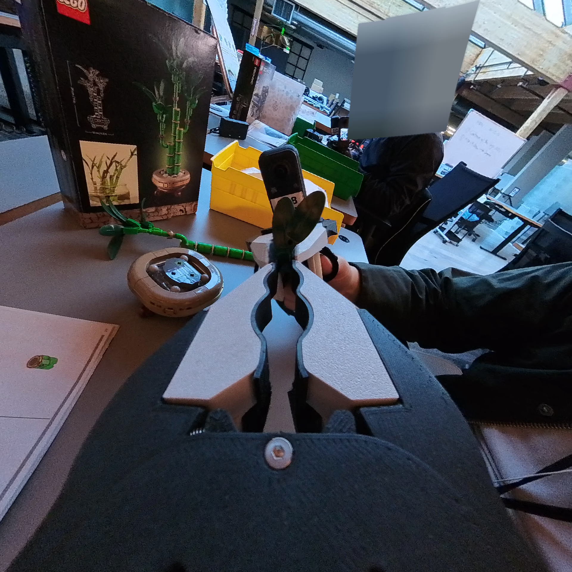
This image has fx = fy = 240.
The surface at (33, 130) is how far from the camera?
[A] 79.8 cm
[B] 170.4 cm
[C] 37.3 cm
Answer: [B]
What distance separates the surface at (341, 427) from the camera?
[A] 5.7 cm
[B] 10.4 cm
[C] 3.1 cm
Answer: [A]
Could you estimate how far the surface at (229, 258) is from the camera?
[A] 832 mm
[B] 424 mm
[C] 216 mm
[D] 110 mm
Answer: [B]
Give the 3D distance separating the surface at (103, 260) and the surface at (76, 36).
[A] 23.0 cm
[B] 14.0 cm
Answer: [A]
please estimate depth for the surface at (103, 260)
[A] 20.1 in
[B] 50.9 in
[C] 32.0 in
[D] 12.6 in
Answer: [D]
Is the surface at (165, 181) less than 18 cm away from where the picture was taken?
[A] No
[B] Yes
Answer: [A]
